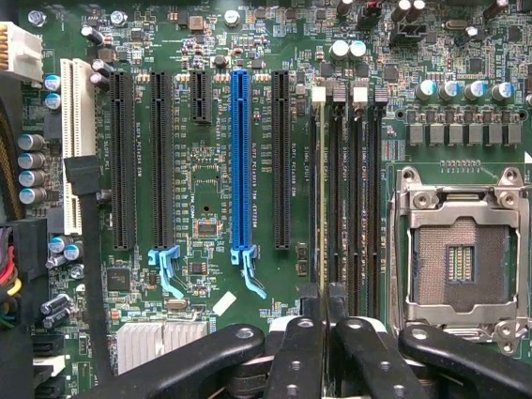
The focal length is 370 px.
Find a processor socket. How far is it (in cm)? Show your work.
Location: (457, 238)
Edge pixels: (390, 260), (528, 260)
Size in the image = 528 - 390 = 138 px
True size ~ 7.7 cm
Distance = focal length * true size / size in the image = 370 * 7.7 / 138 = 20.6 cm
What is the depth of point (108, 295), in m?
0.198
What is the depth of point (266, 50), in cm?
19.6
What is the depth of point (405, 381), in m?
0.078
